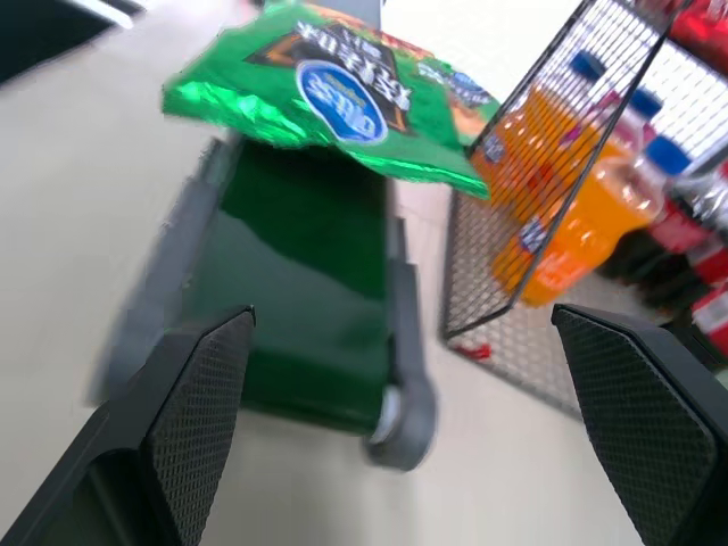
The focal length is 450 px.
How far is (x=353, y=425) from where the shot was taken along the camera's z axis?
0.161 metres

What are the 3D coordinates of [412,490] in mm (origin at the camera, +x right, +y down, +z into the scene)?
(24, 106, 219)

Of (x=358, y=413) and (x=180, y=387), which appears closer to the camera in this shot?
(x=180, y=387)

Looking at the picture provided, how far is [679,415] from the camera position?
0.063 m

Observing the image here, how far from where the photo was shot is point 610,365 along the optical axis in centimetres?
8.1

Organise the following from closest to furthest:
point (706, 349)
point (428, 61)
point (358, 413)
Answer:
1. point (358, 413)
2. point (428, 61)
3. point (706, 349)

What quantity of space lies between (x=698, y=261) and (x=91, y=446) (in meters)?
0.529

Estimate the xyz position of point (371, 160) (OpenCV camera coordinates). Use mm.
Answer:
(4, -52, 200)

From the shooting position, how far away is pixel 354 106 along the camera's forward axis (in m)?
0.220

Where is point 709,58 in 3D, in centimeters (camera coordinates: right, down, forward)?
(17.6, -11.1, 22.3)

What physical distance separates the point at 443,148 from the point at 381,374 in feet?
0.428

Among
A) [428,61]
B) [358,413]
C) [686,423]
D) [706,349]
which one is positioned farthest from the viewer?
[706,349]

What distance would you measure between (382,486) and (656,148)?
0.893 ft

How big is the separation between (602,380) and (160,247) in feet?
0.467

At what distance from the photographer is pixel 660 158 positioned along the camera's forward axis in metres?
0.289

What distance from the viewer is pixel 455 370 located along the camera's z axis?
0.950 feet

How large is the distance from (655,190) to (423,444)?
25.7 centimetres

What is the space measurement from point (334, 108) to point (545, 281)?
0.225 metres

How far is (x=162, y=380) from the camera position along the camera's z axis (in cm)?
6.6

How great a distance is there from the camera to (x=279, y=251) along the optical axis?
181 millimetres

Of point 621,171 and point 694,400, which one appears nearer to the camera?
point 694,400

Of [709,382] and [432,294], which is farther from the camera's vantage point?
[432,294]

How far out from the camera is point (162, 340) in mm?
76
